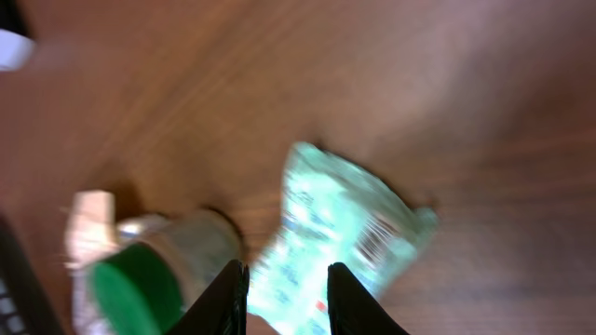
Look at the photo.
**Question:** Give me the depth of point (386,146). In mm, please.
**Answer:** It's 150 mm away.

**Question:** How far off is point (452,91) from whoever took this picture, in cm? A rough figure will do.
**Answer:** About 13 cm from the camera.

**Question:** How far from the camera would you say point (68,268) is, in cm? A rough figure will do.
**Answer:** About 43 cm.

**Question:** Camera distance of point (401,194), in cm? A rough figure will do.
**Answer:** I'd estimate 15 cm.

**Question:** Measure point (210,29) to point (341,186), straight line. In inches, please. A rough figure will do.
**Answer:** Roughly 5 in.

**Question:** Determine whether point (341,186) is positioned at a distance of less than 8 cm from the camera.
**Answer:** No

